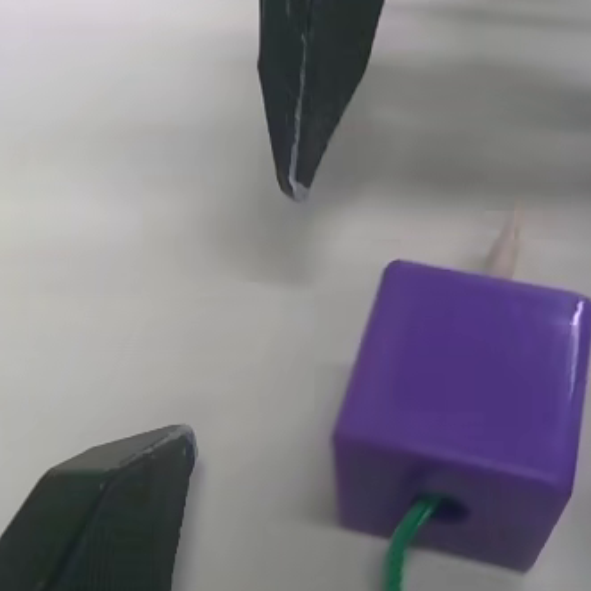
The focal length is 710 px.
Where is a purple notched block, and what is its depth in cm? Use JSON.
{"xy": [465, 399], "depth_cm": 8.1}
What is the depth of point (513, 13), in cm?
17.2
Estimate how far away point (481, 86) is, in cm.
15.6
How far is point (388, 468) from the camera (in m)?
0.082
